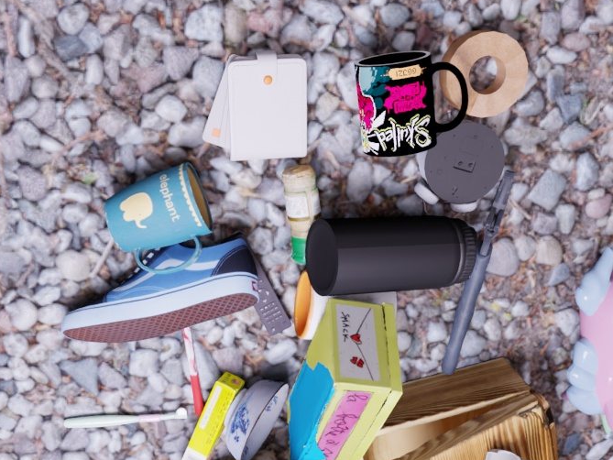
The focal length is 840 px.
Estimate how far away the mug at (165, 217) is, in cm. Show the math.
Opposite edges: (113, 241), (208, 205)
Physical size ≈ 11.2 cm
Apparent size = √((208 − 113)² + (241 − 205)²) = 102 px
Distance from the camera = focal length × physical size / apparent size = 840 × 11.2 / 102 = 92.2 cm
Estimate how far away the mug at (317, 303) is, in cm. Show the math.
Opposite edges: (294, 305), (396, 305)
Physical size ≈ 12.2 cm
Apparent size = 396 − 294 = 102 px
Distance from the camera = focal length × physical size / apparent size = 840 × 12.2 / 102 = 100.5 cm
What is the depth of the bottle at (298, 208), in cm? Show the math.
Opposite edges: (292, 165), (304, 265)
Physical size ≈ 11.7 cm
Apparent size = √((304 − 292)² + (265 − 165)²) = 101 px
Distance from the camera = focal length × physical size / apparent size = 840 × 11.7 / 101 = 97.3 cm
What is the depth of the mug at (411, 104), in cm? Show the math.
Opposite edges: (357, 103), (468, 103)
Physical size ≈ 12.1 cm
Apparent size = 468 − 357 = 111 px
Distance from the camera = focal length × physical size / apparent size = 840 × 12.1 / 111 = 91.6 cm
